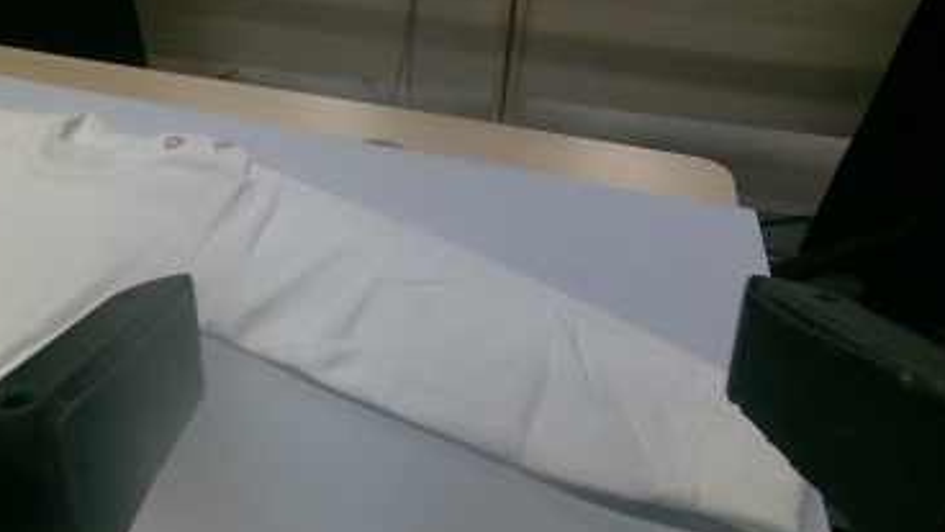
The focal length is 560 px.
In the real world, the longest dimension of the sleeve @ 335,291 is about 27.3 centimetres.
